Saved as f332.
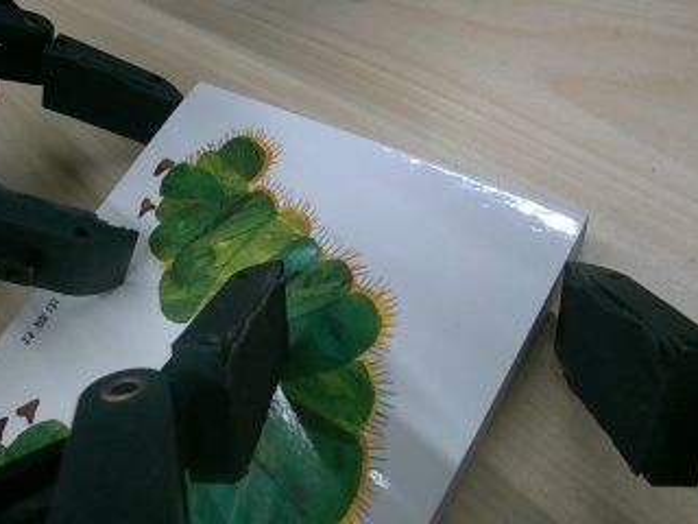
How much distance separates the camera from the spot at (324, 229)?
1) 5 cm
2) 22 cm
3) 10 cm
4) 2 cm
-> 3) 10 cm
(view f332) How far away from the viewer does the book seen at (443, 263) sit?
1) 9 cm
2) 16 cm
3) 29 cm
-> 1) 9 cm
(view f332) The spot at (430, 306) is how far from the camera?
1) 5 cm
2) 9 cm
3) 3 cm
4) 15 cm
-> 2) 9 cm
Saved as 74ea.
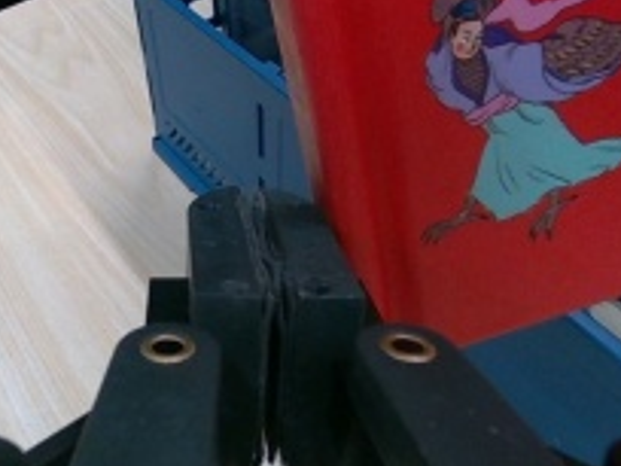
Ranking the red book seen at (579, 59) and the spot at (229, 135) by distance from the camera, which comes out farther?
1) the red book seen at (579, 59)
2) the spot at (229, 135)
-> 2) the spot at (229, 135)
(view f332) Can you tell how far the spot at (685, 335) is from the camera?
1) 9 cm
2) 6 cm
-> 2) 6 cm
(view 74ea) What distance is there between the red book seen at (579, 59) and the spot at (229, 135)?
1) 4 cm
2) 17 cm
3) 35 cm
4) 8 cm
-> 2) 17 cm
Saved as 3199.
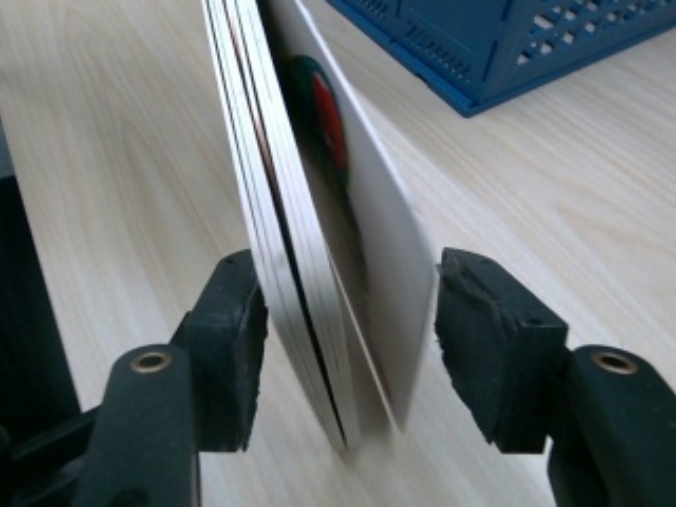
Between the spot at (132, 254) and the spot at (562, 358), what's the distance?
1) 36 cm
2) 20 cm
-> 2) 20 cm
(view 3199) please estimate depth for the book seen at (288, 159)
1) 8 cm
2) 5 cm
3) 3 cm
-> 1) 8 cm
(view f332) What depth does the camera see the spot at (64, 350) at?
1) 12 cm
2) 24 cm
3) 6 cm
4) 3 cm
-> 1) 12 cm
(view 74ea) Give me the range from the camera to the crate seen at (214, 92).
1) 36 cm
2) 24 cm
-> 2) 24 cm
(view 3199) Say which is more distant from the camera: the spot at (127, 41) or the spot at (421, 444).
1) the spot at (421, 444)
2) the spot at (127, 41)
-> 2) the spot at (127, 41)
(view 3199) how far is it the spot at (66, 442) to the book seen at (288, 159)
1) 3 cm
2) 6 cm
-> 2) 6 cm
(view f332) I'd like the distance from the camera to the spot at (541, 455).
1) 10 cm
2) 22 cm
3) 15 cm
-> 1) 10 cm
